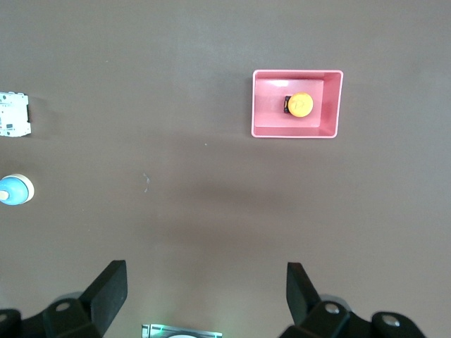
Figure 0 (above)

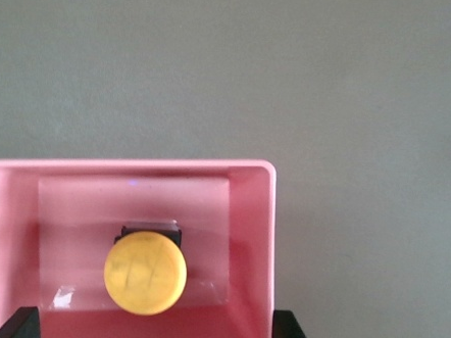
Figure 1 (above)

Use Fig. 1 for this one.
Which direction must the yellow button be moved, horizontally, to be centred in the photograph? Right.
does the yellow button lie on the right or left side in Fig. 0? Right.
